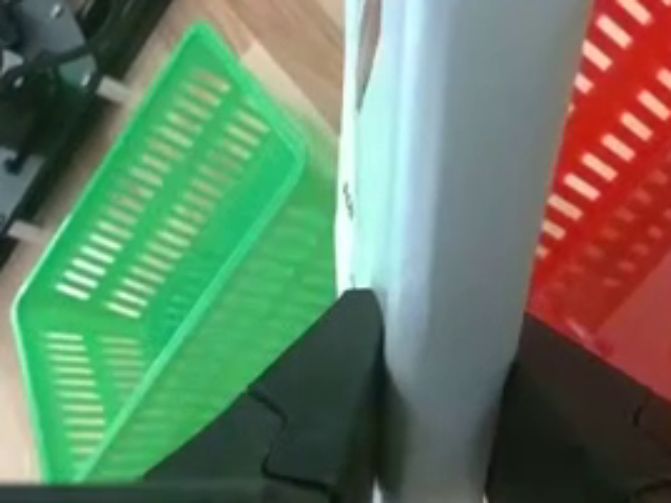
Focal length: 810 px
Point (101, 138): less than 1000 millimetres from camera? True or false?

true

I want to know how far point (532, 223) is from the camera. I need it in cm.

7.3 centimetres.

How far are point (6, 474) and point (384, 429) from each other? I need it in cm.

Close to 40.6 centimetres.

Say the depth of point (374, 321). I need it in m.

I'd estimate 0.094 metres.

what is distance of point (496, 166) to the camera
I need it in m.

0.068 metres from the camera.

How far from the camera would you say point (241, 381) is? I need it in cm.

The camera is 28.9 centimetres from point (241, 381).

